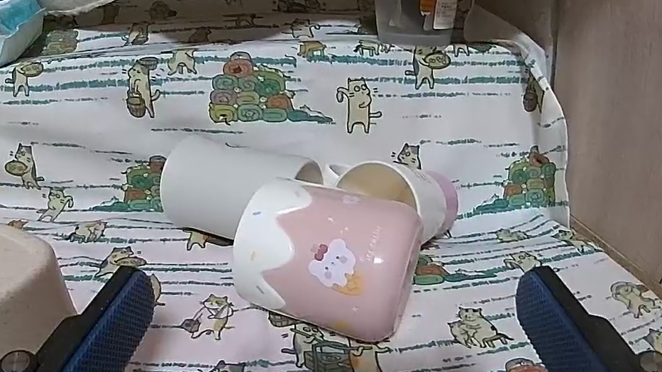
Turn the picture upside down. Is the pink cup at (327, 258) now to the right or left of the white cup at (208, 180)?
Left.

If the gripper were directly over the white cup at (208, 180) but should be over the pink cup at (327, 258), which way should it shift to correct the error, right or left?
Right.

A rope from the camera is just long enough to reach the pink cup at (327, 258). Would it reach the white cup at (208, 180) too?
No.

